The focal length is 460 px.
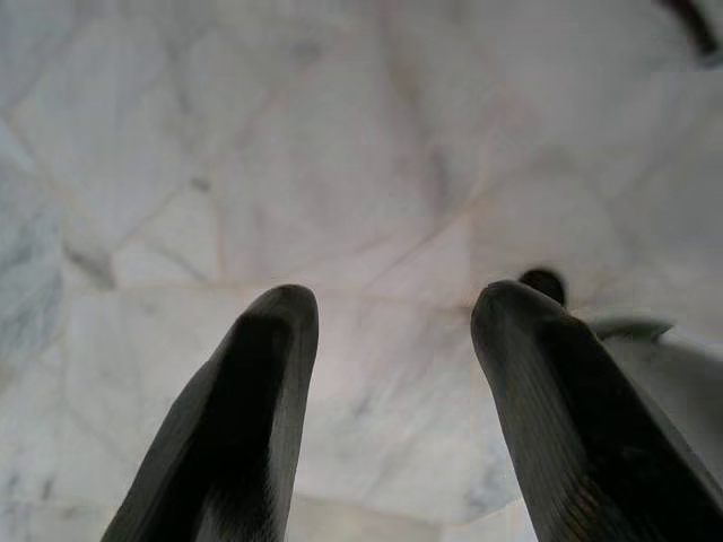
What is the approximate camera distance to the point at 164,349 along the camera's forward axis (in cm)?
76.5

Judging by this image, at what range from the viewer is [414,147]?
0.659 metres

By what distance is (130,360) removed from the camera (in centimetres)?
78.9

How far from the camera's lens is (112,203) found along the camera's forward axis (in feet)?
2.624

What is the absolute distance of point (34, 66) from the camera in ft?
2.830

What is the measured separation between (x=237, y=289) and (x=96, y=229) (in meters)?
0.304

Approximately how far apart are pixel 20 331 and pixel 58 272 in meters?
0.137

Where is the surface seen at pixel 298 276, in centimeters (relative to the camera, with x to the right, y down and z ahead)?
(-10.1, 0.7, 69.7)

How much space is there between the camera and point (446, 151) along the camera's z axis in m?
0.651

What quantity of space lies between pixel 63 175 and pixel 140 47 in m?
0.272

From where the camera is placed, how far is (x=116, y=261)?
78.5 cm

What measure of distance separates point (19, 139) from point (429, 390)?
87.8 centimetres

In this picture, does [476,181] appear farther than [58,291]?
No

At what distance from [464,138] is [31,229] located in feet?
2.579

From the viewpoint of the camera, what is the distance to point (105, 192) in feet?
2.649

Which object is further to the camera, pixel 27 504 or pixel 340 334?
pixel 27 504

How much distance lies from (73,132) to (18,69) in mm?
176

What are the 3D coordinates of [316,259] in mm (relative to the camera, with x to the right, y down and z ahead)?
(-73, -19, 691)

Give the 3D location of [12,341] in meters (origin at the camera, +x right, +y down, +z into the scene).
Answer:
(-0.651, 0.129, 0.844)

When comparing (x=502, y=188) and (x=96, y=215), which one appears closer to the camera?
(x=502, y=188)

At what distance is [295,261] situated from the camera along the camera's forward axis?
0.697 m
